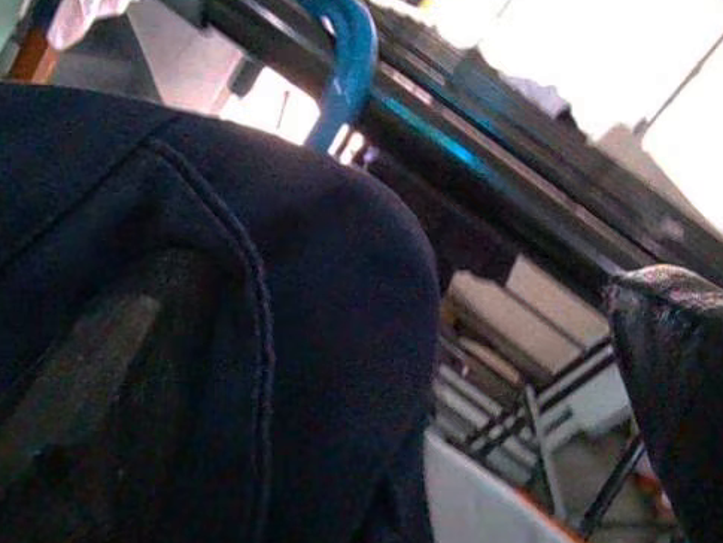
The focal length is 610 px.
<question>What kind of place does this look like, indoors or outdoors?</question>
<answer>A cluttered indoor space</answer>
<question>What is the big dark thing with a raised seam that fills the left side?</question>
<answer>Dark navy fabric</answer>
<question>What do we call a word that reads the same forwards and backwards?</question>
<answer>A word that reads the same in both directions is called a palindrome.</answer>
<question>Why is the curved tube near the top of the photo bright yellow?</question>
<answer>The curved tube near the top is actually blue, not yellow.</answer>
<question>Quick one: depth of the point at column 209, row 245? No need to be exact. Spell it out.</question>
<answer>Nine centimetres</answer>
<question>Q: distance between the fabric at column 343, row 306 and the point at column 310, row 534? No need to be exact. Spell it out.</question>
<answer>Four centimetres</answer>
